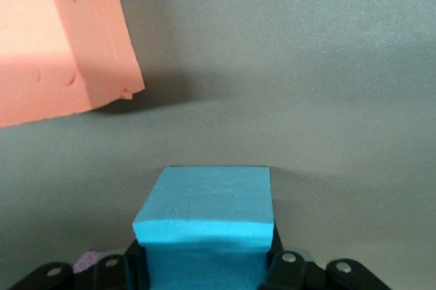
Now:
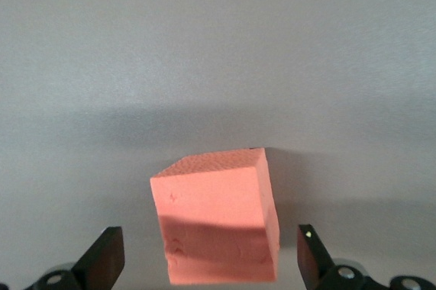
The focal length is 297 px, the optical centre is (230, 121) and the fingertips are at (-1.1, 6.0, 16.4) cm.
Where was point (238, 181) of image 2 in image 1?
out of view
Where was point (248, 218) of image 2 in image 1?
[40, 22]
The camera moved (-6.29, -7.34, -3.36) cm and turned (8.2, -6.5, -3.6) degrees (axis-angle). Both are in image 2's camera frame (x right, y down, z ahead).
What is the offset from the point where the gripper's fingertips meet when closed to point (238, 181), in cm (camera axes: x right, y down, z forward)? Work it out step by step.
Match in image 1: out of view, so can't triangulate
Estimated depth ≈ 14.9 cm
Right of the camera = (x - centre x) * depth / focal length = (238 - 230) * 14.9 / 297 = 0.4 cm
Down from the camera = (y - centre y) * depth / focal length = (181 - 121) * 14.9 / 297 = 3.0 cm
From the fingertips = (right, down, depth) - fingertips = (0.4, 3.0, 14.9) - (-1.1, 6.0, 16.4) = (1.5, -3.0, -1.5) cm
Between the fingers? no
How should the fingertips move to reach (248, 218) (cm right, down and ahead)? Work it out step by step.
Match in image 1: (40, 22)
Lens distortion: small
Without the rotation = (40, 22) rotated by (-8.2, 6.5, 3.6) degrees = (95, 62)
Shift in y = 62 - 218 = -156 px
Pixels from centre = 62 - 121 = -59 px
Depth = (focal length * move down - pixels from centre * move ahead) / shift = (297 * (-7.34) - (-59) * (-3.36)) / (-156) = (-2179.98 - 198.24) / (-156) = -2378.22 / (-156) = 15.2 cm
Right of the camera = (x - centre x) * depth / focal length = (248 - 230) * 15.2 / 297 = 0.9 cm
Down from the camera = (y - centre y) * depth / focal length = (218 - 121) * 15.2 / 297 = 5.0 cm
From the fingertips = (right, down, depth) - fingertips = (0.9, 5.0, 15.2) - (-1.1, 6.0, 16.4) = (2.0, -1.0, -1.2) cm
Between the fingers? maybe
